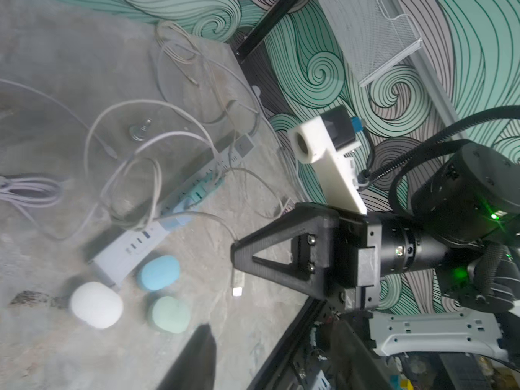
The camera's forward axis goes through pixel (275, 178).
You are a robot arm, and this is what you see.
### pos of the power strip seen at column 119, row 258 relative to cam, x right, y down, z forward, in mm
(-201, 90, 340)

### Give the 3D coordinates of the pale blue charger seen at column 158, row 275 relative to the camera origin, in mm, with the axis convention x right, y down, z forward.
(-165, 122, 373)

